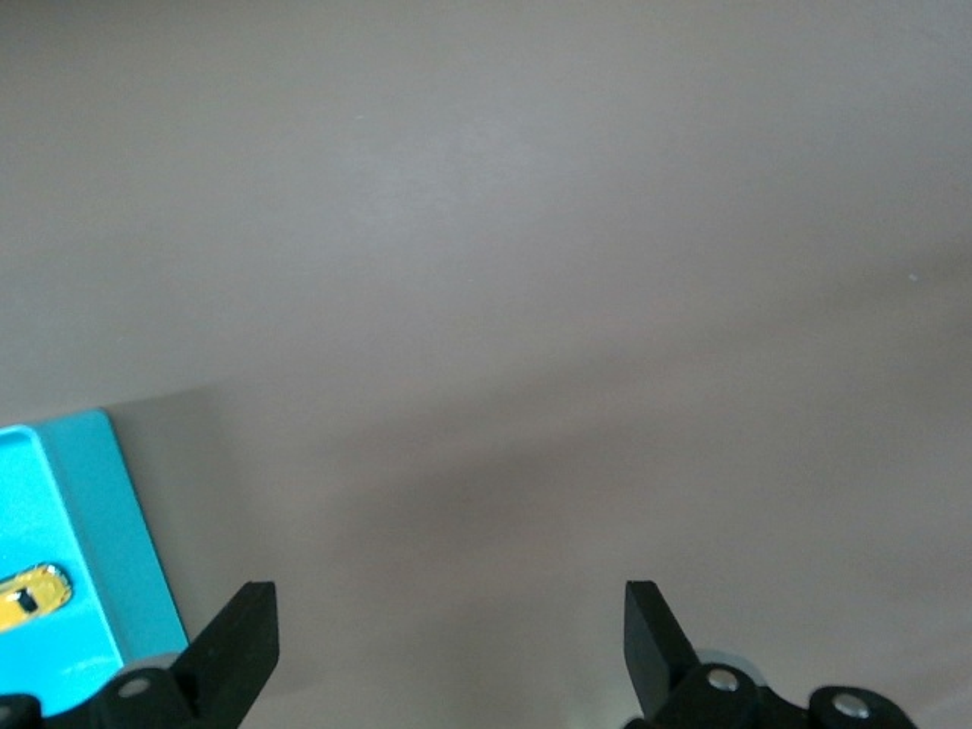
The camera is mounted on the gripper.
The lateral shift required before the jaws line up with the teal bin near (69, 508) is 32.5 cm to the left.
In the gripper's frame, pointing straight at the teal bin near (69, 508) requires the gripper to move down.
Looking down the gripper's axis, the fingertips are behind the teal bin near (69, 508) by 29.3 cm.
